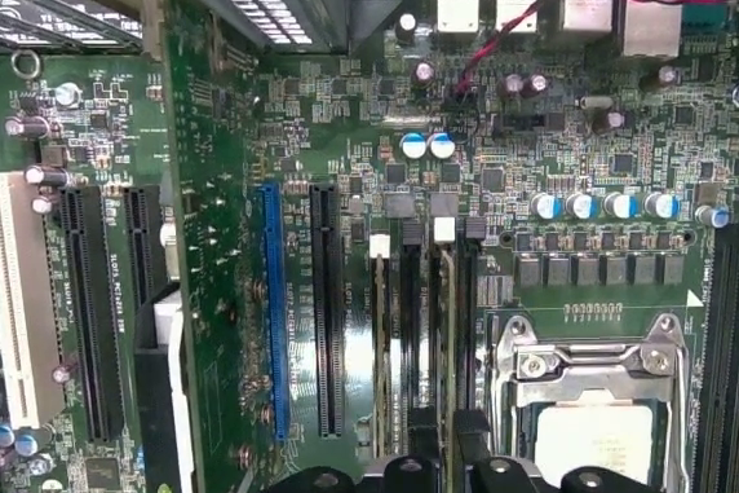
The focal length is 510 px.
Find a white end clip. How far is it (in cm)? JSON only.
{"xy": [443, 229], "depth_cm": 16.1}
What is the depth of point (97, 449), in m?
0.188
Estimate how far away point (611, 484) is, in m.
0.102
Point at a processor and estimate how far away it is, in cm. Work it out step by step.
Position in the image: (593, 440)
Edges: (535, 442), (651, 442)
Size in the image = 651 - 535 = 116 px
Real size ~ 4.3 cm
Depth = focal length * real size / size in the image = 510 * 4.3 / 116 = 18.9 cm
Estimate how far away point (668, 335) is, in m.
0.188
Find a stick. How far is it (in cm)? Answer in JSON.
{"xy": [443, 328], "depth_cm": 18.3}
